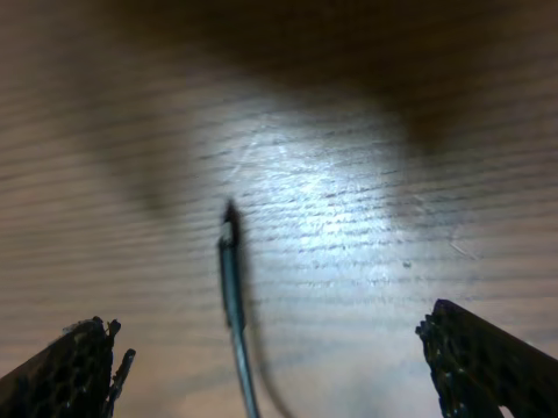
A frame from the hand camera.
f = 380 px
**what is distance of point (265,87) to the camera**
approximately 93 mm

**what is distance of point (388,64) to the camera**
approximately 88 mm

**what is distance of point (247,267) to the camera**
approximately 123 mm

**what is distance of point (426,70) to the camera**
approximately 88 mm

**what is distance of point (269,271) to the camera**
approximately 124 mm

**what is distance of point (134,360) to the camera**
approximately 155 mm

